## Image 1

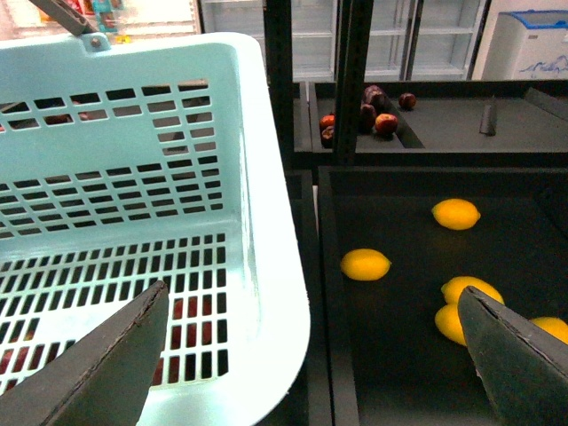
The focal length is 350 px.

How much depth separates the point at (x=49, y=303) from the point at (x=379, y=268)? 28.4 cm
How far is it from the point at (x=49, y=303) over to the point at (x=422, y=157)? 83.7 cm
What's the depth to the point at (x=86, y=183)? 33.1 cm
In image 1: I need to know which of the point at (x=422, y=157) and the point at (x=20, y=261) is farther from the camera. The point at (x=422, y=157)
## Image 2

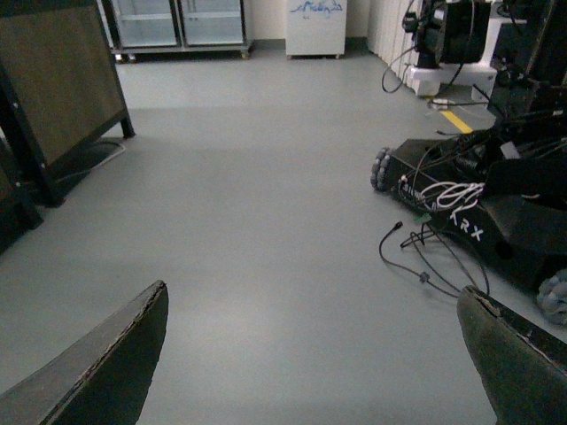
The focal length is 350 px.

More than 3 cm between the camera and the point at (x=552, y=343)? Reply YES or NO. YES
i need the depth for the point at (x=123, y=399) 7.7 cm
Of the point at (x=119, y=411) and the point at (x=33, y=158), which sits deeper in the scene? The point at (x=33, y=158)
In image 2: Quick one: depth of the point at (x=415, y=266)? 88.8 cm
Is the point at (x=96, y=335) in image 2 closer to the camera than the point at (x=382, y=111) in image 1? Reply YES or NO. YES
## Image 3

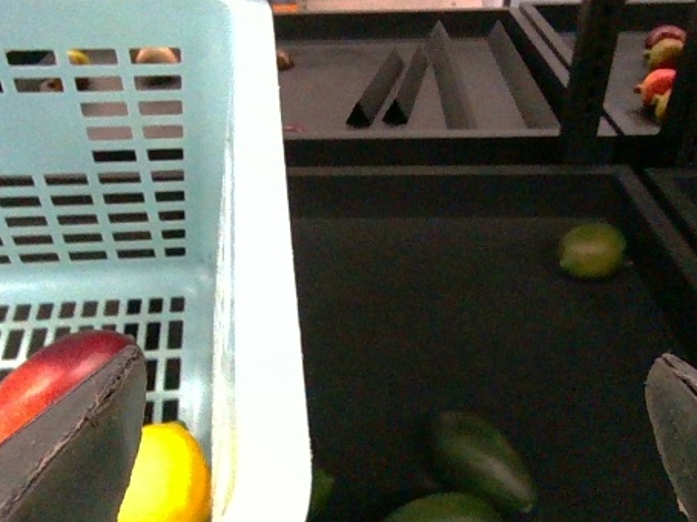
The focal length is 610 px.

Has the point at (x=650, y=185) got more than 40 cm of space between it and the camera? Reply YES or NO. YES
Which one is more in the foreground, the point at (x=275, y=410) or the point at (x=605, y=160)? The point at (x=275, y=410)
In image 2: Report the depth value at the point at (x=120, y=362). 7.4 cm
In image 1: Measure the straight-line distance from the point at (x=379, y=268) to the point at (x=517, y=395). 55.9 cm
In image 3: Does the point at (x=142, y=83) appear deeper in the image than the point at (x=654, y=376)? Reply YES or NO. YES
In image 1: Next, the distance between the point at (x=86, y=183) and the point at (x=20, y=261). 13.2 cm
